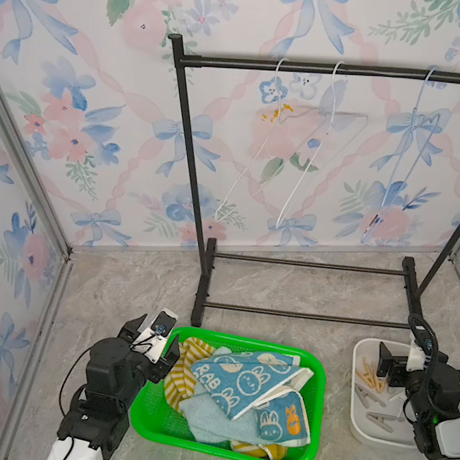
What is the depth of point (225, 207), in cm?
116.7
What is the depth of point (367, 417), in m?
0.903
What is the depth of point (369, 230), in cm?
123.2
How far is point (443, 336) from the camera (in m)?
1.045
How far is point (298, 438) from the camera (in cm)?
81.0
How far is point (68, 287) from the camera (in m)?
1.169
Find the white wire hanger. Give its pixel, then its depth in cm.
(301, 227), 121.8 cm
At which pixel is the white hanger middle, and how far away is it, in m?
(332, 125), 0.975 m
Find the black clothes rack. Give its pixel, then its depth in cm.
(201, 306), 108.4 cm
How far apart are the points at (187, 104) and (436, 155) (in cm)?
66.3
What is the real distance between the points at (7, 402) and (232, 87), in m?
0.904
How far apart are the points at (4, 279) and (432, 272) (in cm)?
103.9
